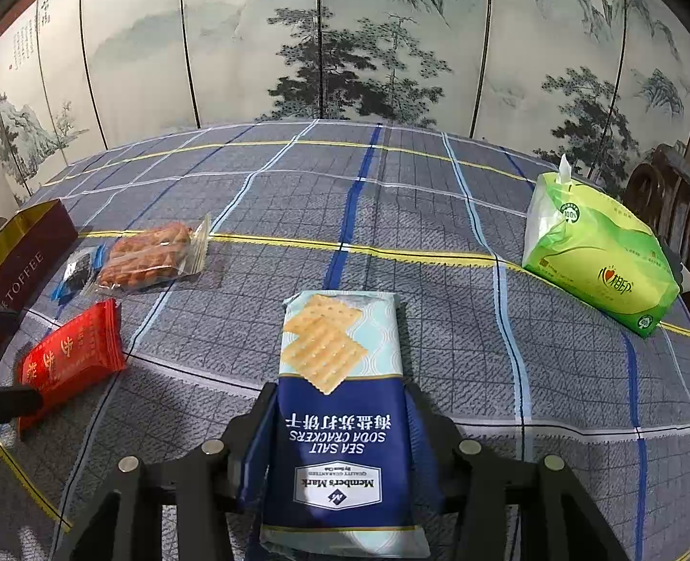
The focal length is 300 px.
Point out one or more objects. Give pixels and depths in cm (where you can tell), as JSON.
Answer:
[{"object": "painted folding screen", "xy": [345, 56]}, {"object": "green tissue pack", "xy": [596, 258]}, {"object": "blue soda cracker pack", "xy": [340, 412], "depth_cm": 10.1}, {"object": "checked tablecloth", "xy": [393, 195], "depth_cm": 25.0}]

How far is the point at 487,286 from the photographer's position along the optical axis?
0.17 metres

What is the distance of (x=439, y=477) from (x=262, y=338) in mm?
107

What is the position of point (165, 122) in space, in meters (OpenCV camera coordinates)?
(-0.694, -0.645, 0.889)

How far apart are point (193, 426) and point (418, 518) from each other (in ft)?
0.34

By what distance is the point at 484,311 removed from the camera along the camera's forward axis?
0.16 meters

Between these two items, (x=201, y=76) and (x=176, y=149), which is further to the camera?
(x=201, y=76)

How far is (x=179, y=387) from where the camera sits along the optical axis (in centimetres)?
12.1

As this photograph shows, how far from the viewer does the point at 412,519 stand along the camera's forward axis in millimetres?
71

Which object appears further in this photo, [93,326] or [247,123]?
[247,123]

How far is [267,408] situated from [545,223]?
0.20m

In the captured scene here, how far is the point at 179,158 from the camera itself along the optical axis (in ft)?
1.16

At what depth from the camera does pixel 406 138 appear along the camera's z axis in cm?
38.2

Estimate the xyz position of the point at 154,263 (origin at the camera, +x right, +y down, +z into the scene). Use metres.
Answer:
(-0.120, -0.013, 0.160)

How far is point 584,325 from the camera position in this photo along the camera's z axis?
0.475 ft

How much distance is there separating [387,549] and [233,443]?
0.195 feet

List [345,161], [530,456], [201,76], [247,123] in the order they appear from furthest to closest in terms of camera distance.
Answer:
[201,76] → [247,123] → [345,161] → [530,456]

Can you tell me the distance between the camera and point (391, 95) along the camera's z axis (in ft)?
2.55
